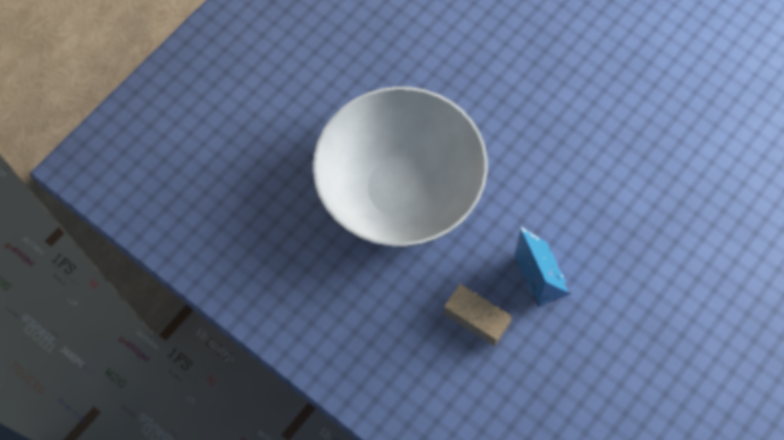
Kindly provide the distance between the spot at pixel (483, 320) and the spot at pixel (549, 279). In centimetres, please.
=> 8.3 centimetres.
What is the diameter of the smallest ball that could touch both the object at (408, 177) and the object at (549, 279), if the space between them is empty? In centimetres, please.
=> 5.4 centimetres.
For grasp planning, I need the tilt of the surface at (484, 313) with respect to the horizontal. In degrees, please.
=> 0 degrees.
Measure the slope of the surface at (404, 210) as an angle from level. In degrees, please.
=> 0 degrees.
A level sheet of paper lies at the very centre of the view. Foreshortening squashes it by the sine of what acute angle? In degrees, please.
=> 68 degrees.
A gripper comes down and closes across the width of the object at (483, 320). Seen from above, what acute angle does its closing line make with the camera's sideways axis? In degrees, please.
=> 51 degrees.
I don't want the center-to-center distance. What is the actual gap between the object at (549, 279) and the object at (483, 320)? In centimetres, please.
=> 3.5 centimetres.
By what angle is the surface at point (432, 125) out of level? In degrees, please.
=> 54 degrees.
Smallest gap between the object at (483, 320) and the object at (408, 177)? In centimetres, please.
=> 5.3 centimetres.
